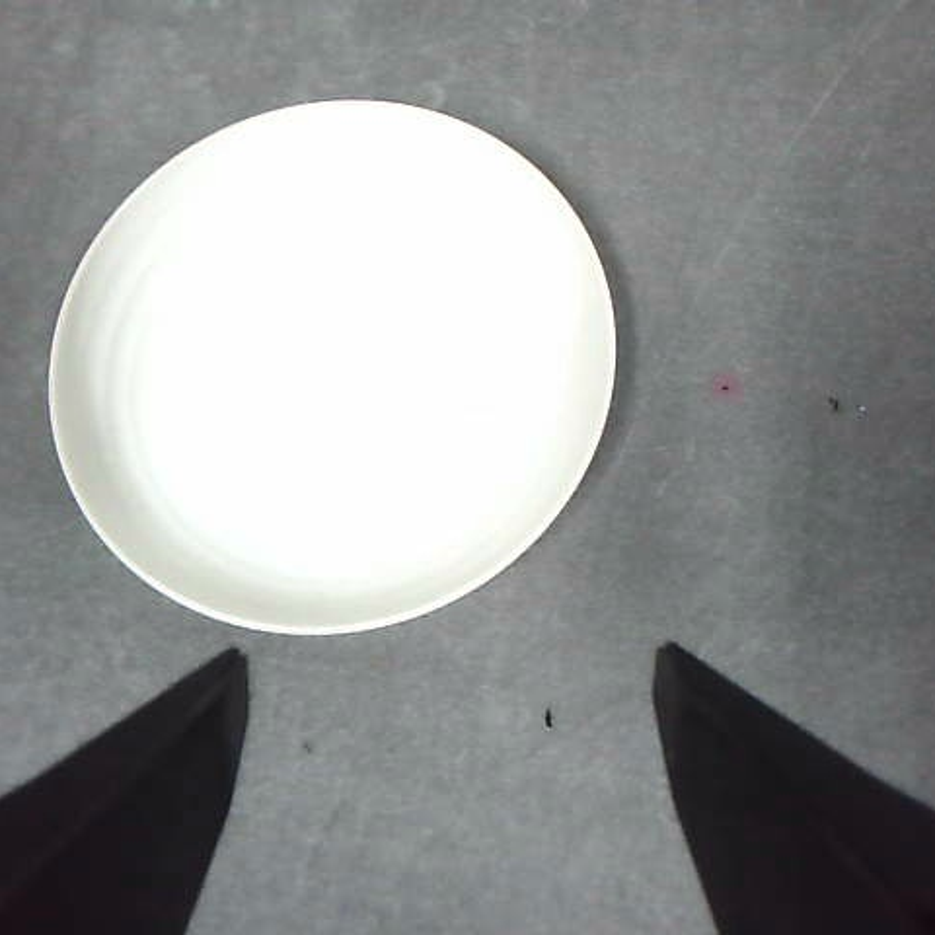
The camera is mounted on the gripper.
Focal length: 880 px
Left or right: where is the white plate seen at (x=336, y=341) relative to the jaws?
Left.
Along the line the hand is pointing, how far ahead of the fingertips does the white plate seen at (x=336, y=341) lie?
0.226m.
